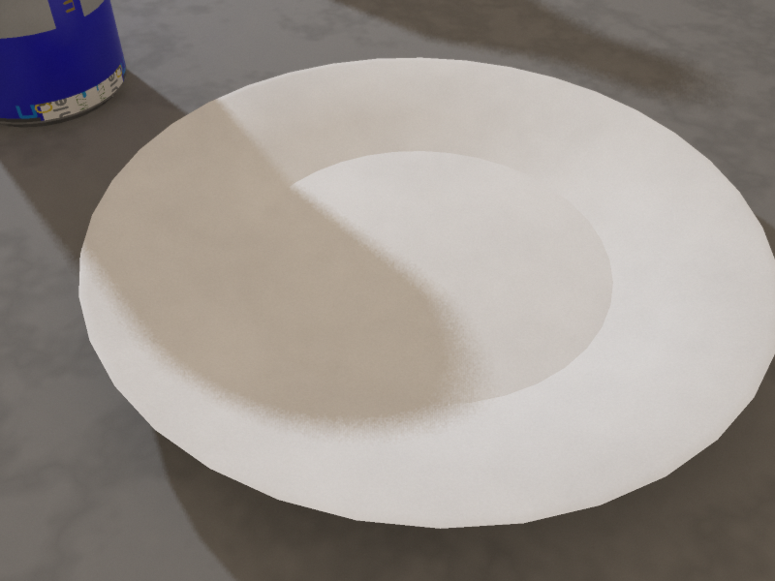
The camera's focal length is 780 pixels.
- Not the pixel distance, the real one: how far is pixel x=669, y=412 from pixel x=473, y=107 in centimeters? Just the number.
= 16.8
- Determine whether the plate near x=429, y=292 or pixel x=669, y=412 is closer to the camera.
= pixel x=669, y=412
- Need depth of pixel x=603, y=465 from the camera. [centimeters] Just the number.
= 20.1
- Can you estimate how far pixel x=224, y=199 is from the plate near x=429, y=292 in centimeters? Just the number.
= 8.7
- Please give distance of pixel x=255, y=150 from pixel x=4, y=21. [centimeters] Just the number.
= 10.8
- Is pixel x=255, y=150 nearer the camera than pixel x=289, y=394 is?
= no
- Measure how far pixel x=603, y=465 and pixel x=289, y=394 are from each other. [centimeters] Just the number.
= 8.9
